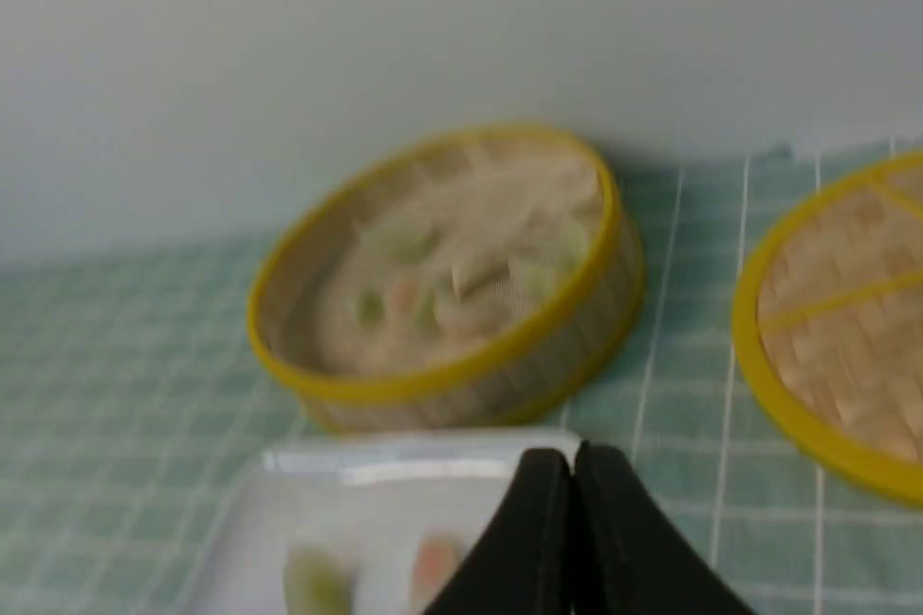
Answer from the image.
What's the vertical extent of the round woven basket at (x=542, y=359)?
64 mm
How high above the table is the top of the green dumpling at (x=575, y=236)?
54 mm
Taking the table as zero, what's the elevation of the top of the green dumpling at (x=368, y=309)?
25 mm
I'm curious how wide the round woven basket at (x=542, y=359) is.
229 mm
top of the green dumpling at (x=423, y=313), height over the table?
39 mm
